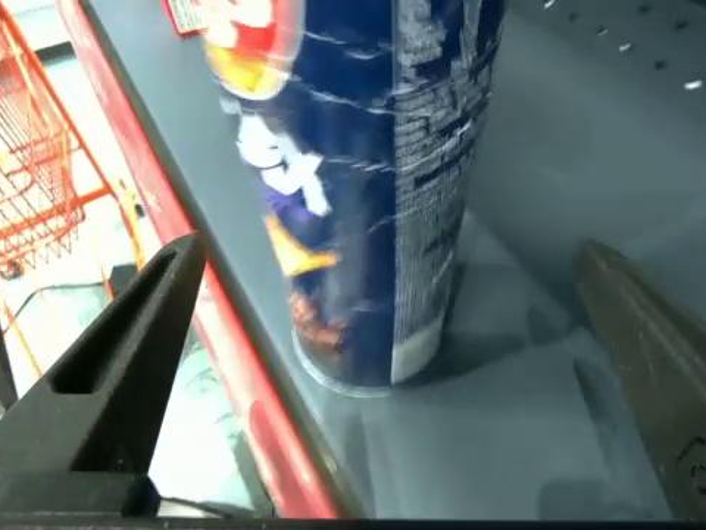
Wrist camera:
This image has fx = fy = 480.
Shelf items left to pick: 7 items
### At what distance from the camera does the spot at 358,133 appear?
Its depth is about 102 mm.

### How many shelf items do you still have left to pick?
I have 7 items left to pick.

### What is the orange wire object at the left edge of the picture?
It looks like an orange wire basket, perhaps part of a shopping cart or basket.

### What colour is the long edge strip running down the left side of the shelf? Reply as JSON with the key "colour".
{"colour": "red"}

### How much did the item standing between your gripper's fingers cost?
Can't tell from the photo.

